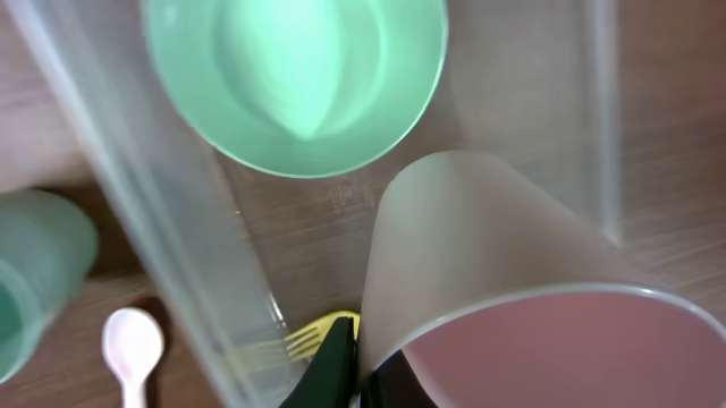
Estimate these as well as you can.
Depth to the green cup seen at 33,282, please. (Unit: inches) approx. 5.7 inches
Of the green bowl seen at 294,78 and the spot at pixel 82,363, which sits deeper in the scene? the spot at pixel 82,363
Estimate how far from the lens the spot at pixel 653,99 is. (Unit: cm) approx. 26.2 centimetres
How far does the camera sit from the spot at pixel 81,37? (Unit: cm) approx. 17.9 centimetres
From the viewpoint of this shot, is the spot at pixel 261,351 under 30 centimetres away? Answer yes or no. yes
